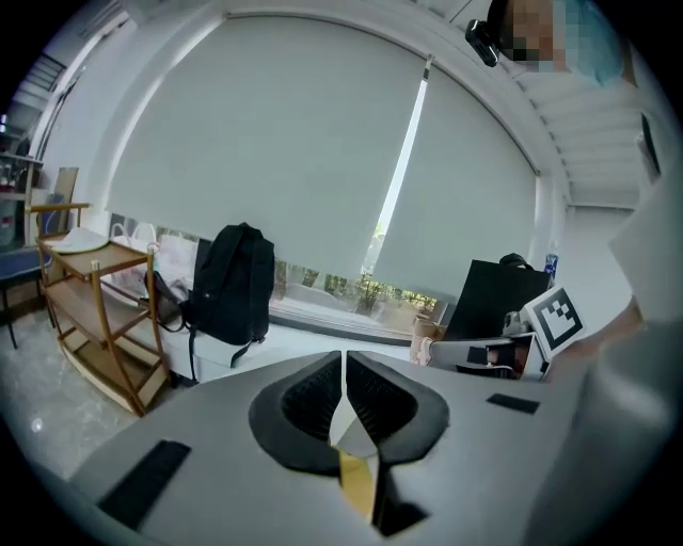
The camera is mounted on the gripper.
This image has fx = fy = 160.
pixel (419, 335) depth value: 857 mm
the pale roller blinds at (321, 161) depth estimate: 666 mm
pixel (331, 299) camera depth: 1309 mm
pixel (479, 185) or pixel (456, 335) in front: Pixel (456, 335)
